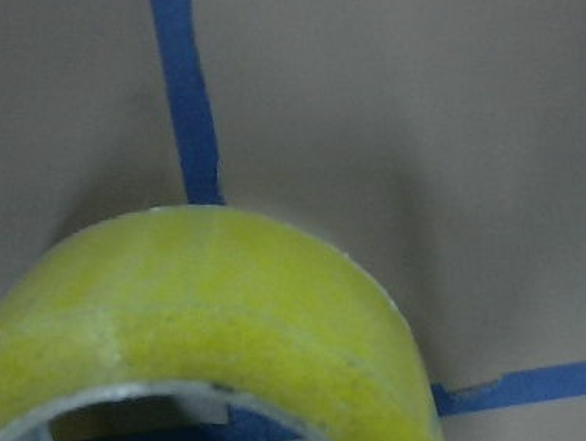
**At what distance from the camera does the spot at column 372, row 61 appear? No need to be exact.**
18 centimetres or so.

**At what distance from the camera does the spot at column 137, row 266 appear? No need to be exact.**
14 centimetres or so.

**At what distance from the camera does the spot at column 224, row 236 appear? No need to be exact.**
16 centimetres or so.

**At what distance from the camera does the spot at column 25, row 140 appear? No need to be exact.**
19 centimetres or so.

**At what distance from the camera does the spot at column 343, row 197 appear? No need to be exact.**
19 centimetres or so.

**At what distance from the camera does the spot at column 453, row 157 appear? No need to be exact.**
19 centimetres or so.

